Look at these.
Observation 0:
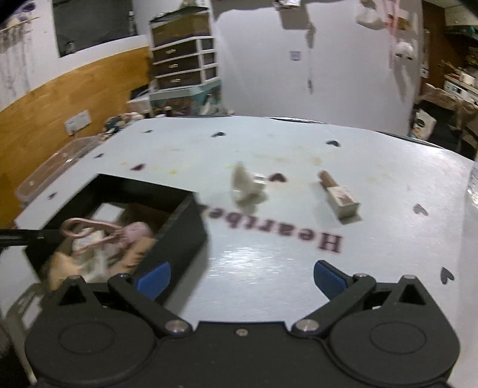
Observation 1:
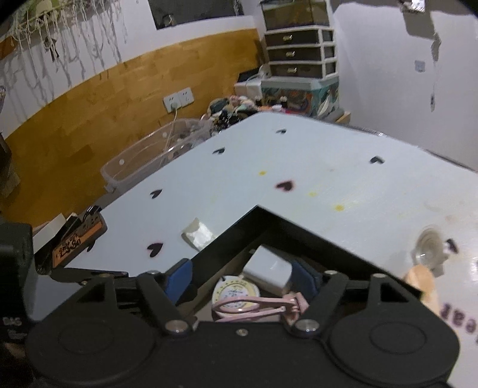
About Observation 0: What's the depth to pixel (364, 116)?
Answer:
approximately 39.4 inches
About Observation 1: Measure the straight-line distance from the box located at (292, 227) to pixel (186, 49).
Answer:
approximately 46.3 inches
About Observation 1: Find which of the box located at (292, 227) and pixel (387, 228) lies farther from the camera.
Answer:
pixel (387, 228)
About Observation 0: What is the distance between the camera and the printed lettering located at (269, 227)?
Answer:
approximately 10.7 inches
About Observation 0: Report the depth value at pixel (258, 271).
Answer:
approximately 8.9 inches
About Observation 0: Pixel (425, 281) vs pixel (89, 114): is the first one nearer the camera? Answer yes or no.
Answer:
yes
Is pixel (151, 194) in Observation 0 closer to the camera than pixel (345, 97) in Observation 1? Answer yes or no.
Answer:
yes
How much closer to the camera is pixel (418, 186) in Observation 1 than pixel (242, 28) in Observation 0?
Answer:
25.3 inches
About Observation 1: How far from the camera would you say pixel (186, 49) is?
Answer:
approximately 36.9 inches
